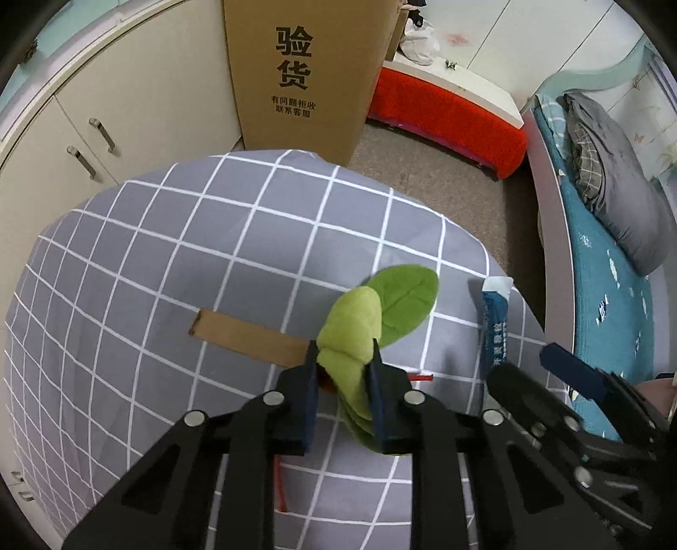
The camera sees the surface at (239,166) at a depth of 14.8 cm.
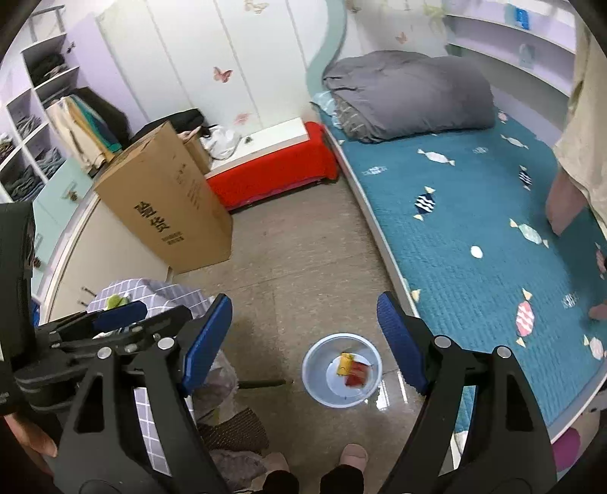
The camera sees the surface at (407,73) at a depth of 82.9 cm.
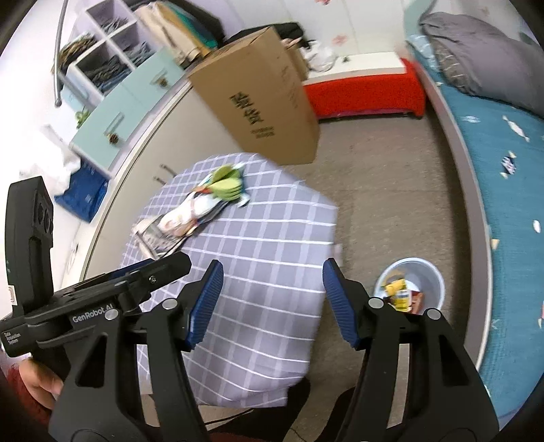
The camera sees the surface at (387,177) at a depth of 102.0 cm.
